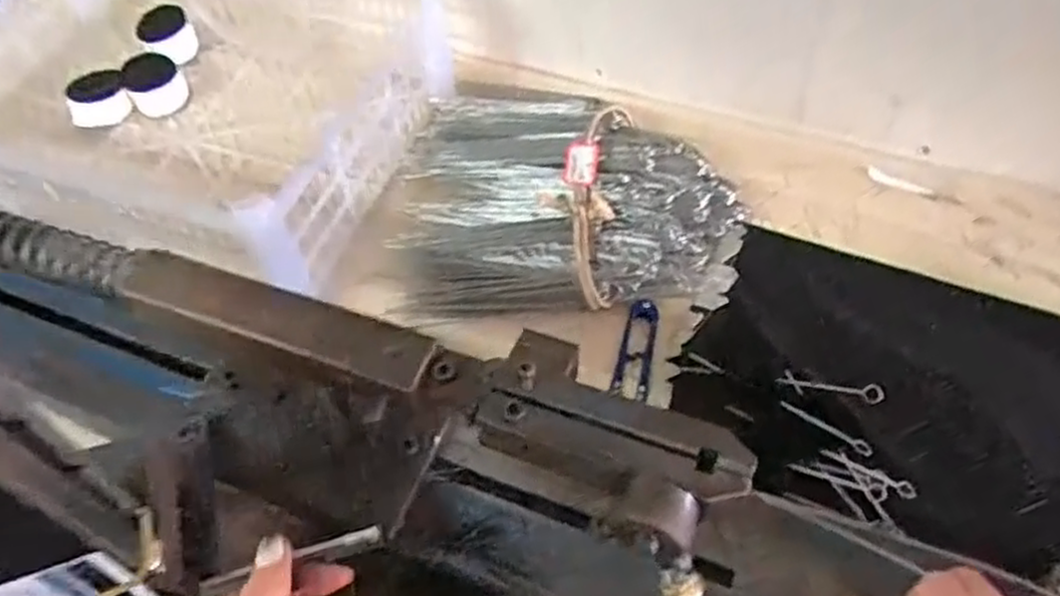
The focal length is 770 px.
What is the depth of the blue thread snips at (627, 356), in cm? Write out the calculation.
Edge pixels: (644, 298), (620, 393)
Physical span ≈ 6.8 cm
Span in the image = √((644 - 620)² + (393 - 298)²) = 98 px
Depth = focal length × physical span / span in the image = 770 × 6.8 / 98 = 53.4 cm
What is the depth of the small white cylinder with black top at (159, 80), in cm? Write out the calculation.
Edge pixels: (138, 54), (172, 114)
Physical span ≈ 6.1 cm
Span in the image = √((172 - 138)² + (114 - 54)²) = 69 px
Depth = focal length × physical span / span in the image = 770 × 6.1 / 69 = 68.1 cm
